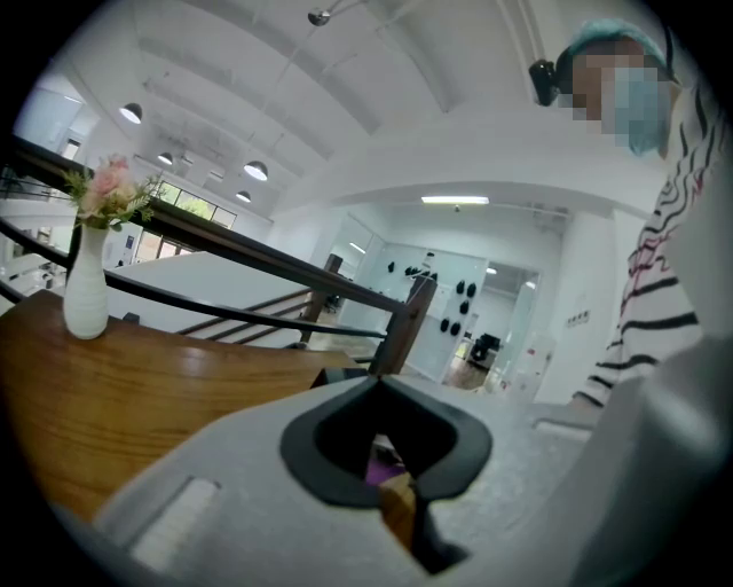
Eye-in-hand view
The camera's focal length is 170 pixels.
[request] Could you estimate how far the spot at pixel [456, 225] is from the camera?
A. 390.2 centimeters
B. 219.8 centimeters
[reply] A.
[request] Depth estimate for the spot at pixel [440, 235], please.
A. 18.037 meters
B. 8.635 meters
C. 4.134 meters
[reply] C.
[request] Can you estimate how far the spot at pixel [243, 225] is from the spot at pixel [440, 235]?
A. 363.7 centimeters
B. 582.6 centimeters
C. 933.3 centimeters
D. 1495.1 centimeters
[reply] B.
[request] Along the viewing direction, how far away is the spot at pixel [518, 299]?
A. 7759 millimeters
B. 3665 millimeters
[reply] B.
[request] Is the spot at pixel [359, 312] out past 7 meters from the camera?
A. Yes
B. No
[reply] B.
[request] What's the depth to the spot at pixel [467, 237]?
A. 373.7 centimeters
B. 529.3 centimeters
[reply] A.
